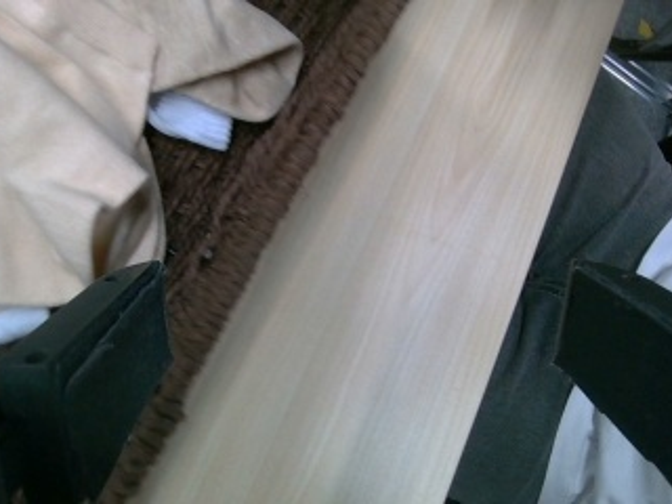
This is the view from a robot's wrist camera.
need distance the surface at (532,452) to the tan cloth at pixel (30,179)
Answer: 38.2 centimeters
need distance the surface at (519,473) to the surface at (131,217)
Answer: 34.9 centimeters
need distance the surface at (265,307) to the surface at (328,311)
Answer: 3.5 centimeters
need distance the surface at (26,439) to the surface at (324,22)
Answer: 25.4 centimeters
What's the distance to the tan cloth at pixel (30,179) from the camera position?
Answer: 16.2 centimeters
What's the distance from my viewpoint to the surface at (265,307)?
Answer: 23.5 centimeters
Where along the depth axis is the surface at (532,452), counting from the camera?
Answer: 36.4 centimeters
